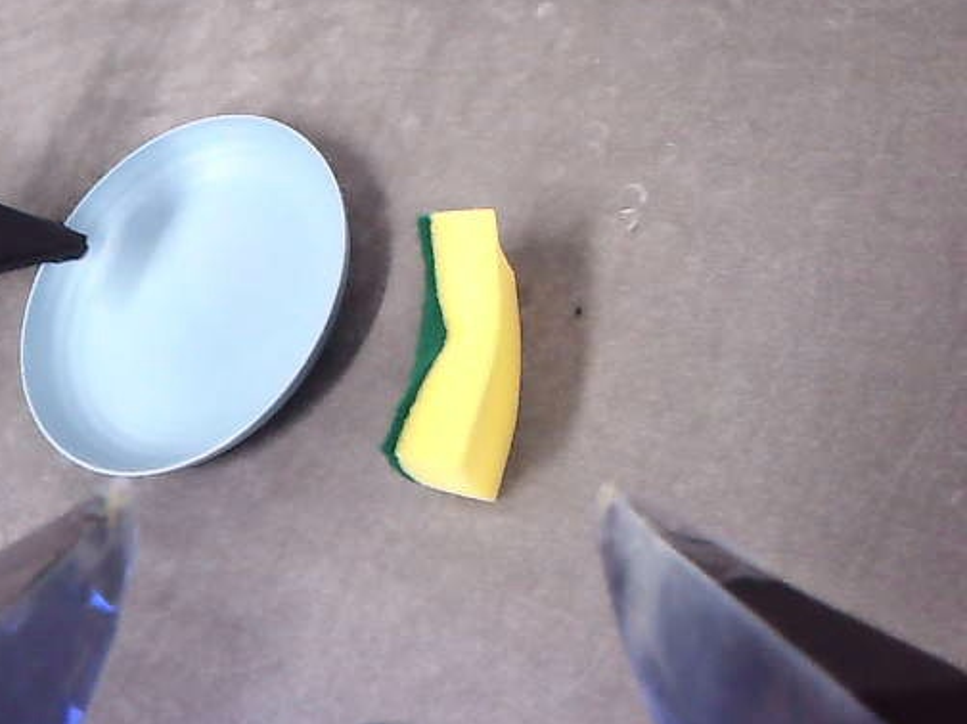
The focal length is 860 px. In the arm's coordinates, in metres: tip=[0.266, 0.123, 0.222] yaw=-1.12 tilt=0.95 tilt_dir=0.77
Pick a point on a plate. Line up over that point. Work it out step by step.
Plate: pixel (169, 339)
Spot straight below the gripper: (609, 690)
Gap right in the picture ≈ -0.204 m
Gap up in the picture ≈ 0.181 m
Picture right, in the arm's axes = (cos(yaw), sin(yaw)) = (cos(-1.12), sin(-1.12)) = (0.436, -0.900)
Picture up, in the arm's axes = (-sin(yaw), cos(yaw)) = (0.900, 0.436)
Move = gap right * picture right + gap up * picture up = -0.204 * (0.436, -0.900) + 0.181 * (0.900, 0.436) = (0.074, 0.263) m
Target = tip + move = (0.266, 0.123) + (0.074, 0.263) = (0.340, 0.386) m
Distance to move = sqrt(0.074^2 + 0.263^2) = 0.273 m
Lined up before moving (within 0.02 m)? 0.273 >= 0.02, so no
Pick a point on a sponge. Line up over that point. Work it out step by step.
Sponge: pixel (454, 426)
Spot straight below the gripper: (609, 690)
Gap right in the picture ≈ -0.031 m
Gap up in the picture ≈ 0.080 m
Picture right, in the arm's axes = (cos(yaw), sin(yaw)) = (cos(-1.12), sin(-1.12)) = (0.436, -0.900)
Picture up, in the arm's axes = (-sin(yaw), cos(yaw)) = (0.900, 0.436)
Move = gap right * picture right + gap up * picture up = -0.031 * (0.436, -0.900) + 0.080 * (0.900, 0.436) = (0.058, 0.063) m
Target = tip + move = (0.266, 0.123) + (0.058, 0.063) = (0.324, 0.186) m
Distance to move = sqrt(0.058^2 + 0.063^2) = 0.086 m
Lined up before moving (within 0.02 m)? 0.086 >= 0.02, so no
